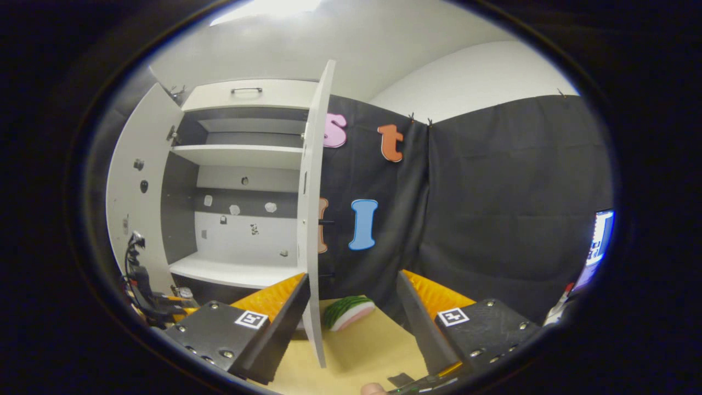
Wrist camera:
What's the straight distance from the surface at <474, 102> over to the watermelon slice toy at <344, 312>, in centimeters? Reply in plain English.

The vector from the surface at <474, 102> to the watermelon slice toy at <344, 312> has a length of 163.4cm.

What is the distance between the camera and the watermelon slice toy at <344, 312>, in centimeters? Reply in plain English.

The watermelon slice toy at <344, 312> lies at roughly 58.9cm from the camera.

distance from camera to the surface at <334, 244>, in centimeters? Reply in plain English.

Relative to the camera, the surface at <334, 244> sits at a depth of 80.9cm.

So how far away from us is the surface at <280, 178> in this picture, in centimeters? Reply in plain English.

The depth of the surface at <280, 178> is 65.6cm.

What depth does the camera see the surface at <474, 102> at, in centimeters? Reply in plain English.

The camera is separated from the surface at <474, 102> by 84.6cm.

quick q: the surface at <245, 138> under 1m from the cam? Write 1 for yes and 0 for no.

1

